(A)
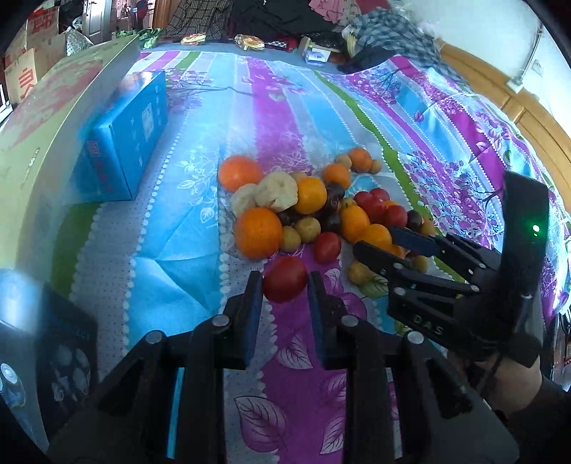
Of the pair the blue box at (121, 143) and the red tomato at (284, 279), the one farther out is the blue box.
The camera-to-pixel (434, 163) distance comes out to 45.3 cm.
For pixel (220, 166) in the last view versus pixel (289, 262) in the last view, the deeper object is pixel (220, 166) in the last view.
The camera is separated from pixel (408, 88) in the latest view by 57.8 cm.
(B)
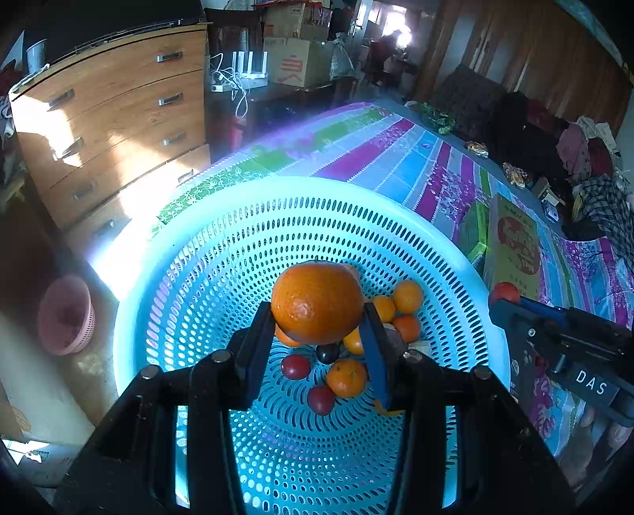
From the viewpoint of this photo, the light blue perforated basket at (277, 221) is 27.0 cm away.
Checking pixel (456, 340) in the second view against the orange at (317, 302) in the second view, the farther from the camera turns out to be pixel (456, 340) in the second view.
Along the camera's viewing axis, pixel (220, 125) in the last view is 106.8 cm out.
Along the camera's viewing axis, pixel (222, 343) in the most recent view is 23.0 cm out.
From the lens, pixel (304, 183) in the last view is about 26.2 cm away.
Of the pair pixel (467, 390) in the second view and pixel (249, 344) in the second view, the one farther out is pixel (249, 344) in the second view.
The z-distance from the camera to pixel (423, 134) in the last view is 83.7 cm.
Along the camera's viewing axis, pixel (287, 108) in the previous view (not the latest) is 38.1 cm out.
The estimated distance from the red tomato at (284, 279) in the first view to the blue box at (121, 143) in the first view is 16.8 cm.
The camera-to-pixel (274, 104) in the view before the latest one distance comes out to 37.6 cm.
